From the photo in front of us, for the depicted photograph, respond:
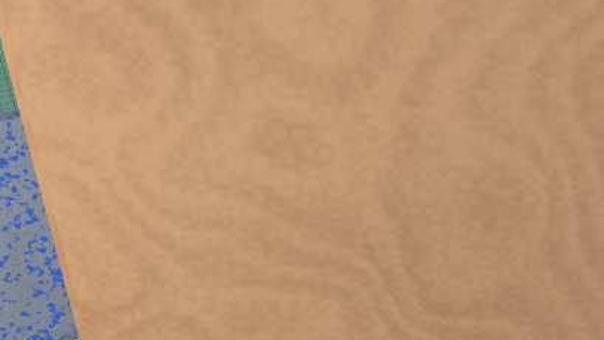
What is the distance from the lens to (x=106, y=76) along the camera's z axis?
23.1 cm

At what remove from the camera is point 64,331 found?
1.27 m

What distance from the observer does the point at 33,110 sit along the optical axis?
9.38 inches

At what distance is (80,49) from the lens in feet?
0.75

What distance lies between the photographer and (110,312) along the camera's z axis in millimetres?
272

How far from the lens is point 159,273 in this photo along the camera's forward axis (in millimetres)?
262

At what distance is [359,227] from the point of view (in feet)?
0.81

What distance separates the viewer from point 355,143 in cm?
23.3
